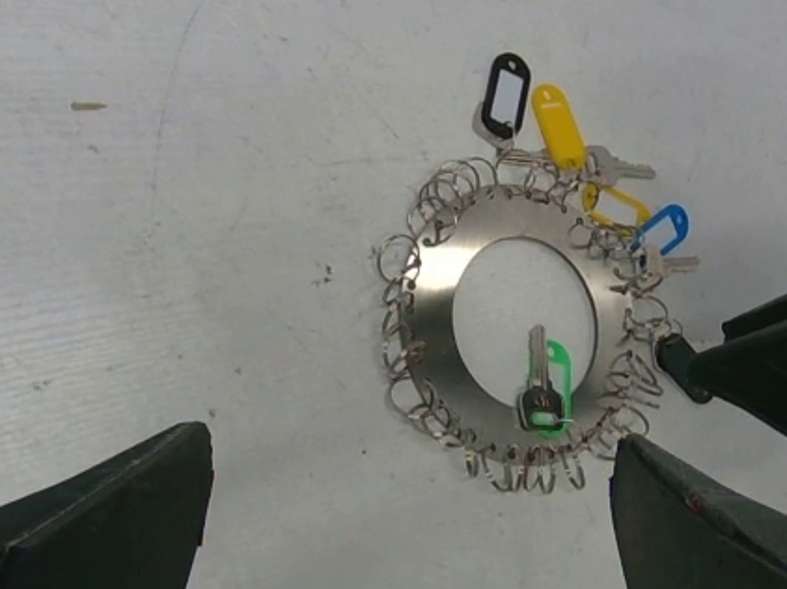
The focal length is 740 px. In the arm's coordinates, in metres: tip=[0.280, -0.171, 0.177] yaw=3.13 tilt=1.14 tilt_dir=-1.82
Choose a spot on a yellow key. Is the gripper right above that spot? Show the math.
Yellow key: at (551, 105)
Spot straight below the gripper: (233, 470)
Gap right in the image ≈ 0.151 m
Gap up in the image ≈ 0.196 m
Image right, in the arm's axes = (cos(yaw), sin(yaw)) = (cos(3.13), sin(3.13)) = (-1.000, 0.012)
Image up, in the arm's axes = (-sin(yaw), cos(yaw)) = (-0.012, -1.000)
Move = gap right * image right + gap up * image up = 0.151 * (-1.000, 0.012) + 0.196 * (-0.012, -1.000) = (-0.153, -0.194) m
Target = tip + move = (0.280, -0.171) + (-0.153, -0.194) = (0.127, -0.365) m
Distance to move = sqrt((-0.153)^2 + (-0.194)^2) = 0.247 m
Lined up (within 0.02 m)? 0.247 >= 0.02, so no
